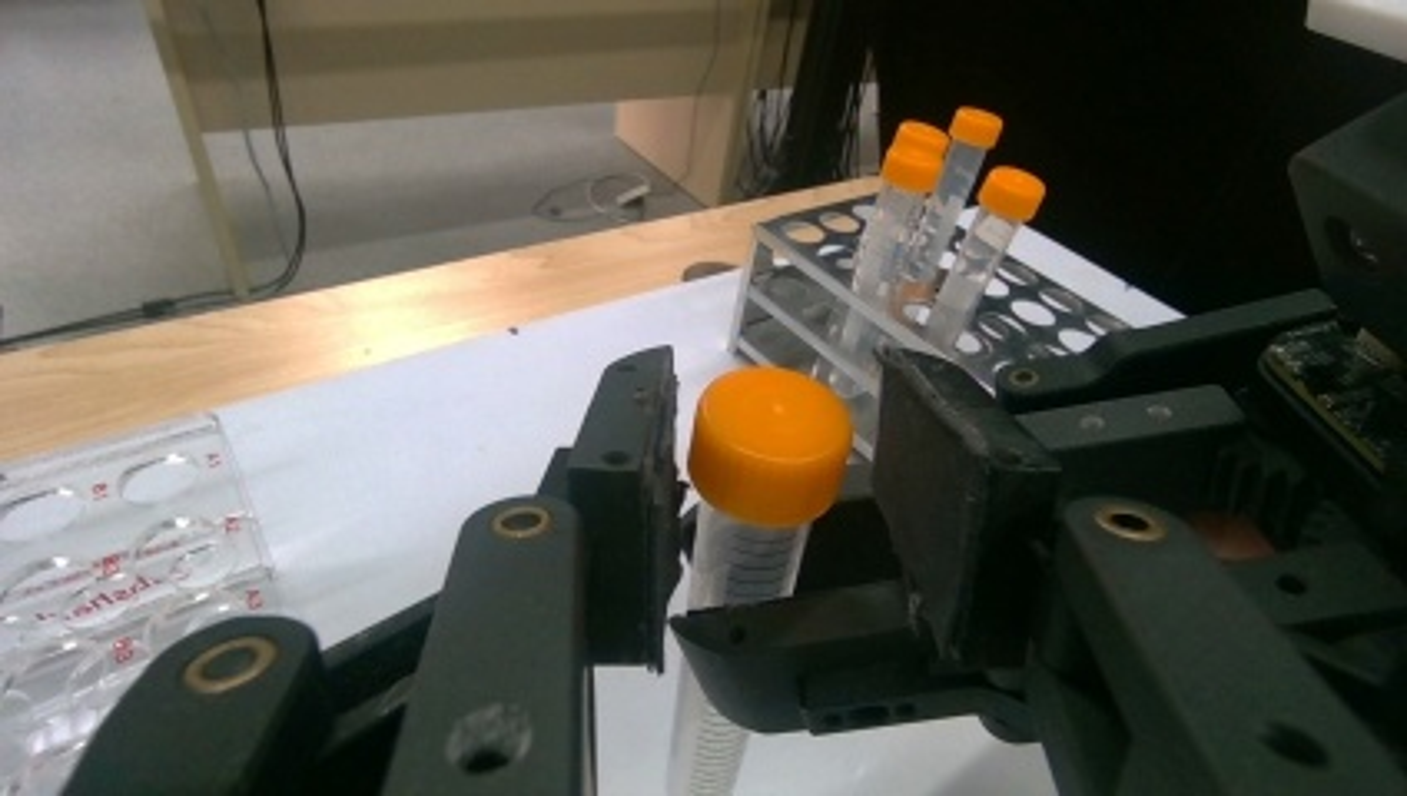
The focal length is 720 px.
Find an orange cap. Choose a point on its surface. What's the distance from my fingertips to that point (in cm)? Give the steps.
Where the fingertips would meet: pixel (766, 410), depth ~ 11.2 cm
Orange cap: pixel (768, 449), depth ~ 9.3 cm
Forward = object depth - fingertip depth = 9.3 - 11.2 = -1.9 cm
Right of the fingertips ~ -0.1 cm
Down from the fingertips ~ 0.5 cm
Total distance = sqrt(forward**2 + right**2 + down**2) = sqrt((-1.9)**2 + (-0.1)**2 + 0.5**2) = 2.0 cm
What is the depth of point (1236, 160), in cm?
90.2
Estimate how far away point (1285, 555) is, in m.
0.092
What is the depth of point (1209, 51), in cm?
89.6
